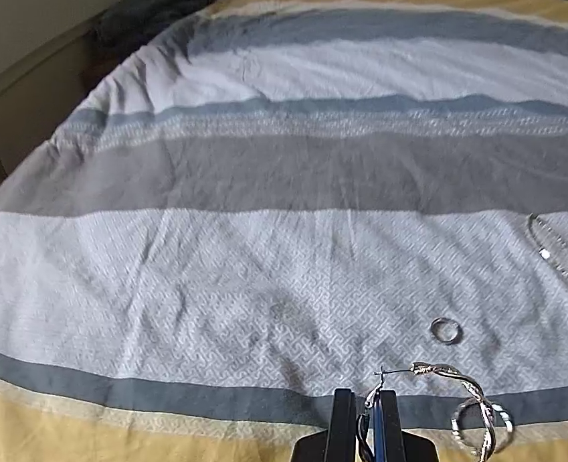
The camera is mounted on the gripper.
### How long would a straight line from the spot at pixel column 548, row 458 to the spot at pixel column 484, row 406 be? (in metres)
About 0.06 m.

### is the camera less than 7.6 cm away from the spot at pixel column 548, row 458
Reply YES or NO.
NO

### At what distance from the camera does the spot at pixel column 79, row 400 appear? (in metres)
Somewhere near 0.25 m.

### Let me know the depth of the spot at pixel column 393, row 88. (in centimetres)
58 cm, roughly.

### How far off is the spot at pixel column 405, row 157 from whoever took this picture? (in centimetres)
Looks like 43 cm.

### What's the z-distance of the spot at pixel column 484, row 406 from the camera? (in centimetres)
The spot at pixel column 484, row 406 sits about 22 cm away.

